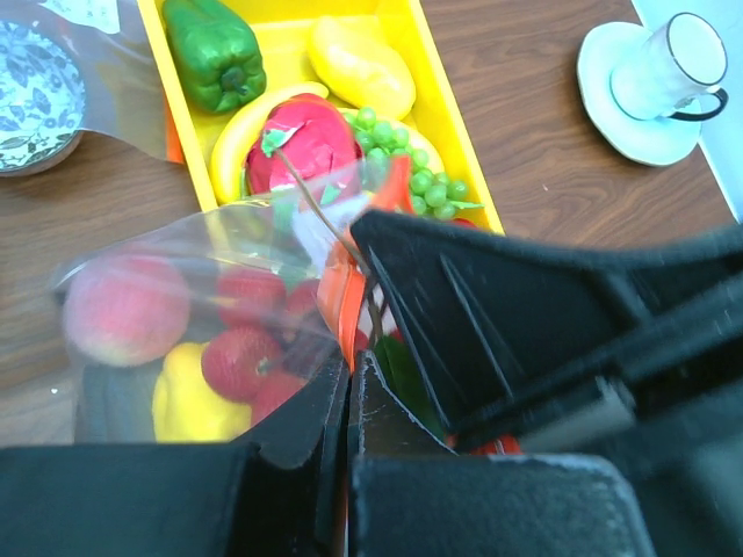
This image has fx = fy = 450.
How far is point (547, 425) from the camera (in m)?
0.115
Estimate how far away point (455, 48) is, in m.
0.513
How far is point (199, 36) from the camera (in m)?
0.350
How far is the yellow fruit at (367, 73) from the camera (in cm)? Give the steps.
Physical size ≈ 10.9 cm
Edge pixels: (309, 44), (414, 97)
Size in pixels = √((414 - 309)² + (97 - 44)²) = 118 px
Distance = focal length × physical size / size in pixels = 450 × 10.9 / 118 = 41.6 cm
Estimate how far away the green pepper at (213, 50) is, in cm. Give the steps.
Physical size ≈ 6.5 cm
Edge pixels: (176, 62), (254, 38)
Size in pixels = √((254 - 176)² + (62 - 38)²) = 82 px
Distance = focal length × physical size / size in pixels = 450 × 6.5 / 82 = 35.7 cm
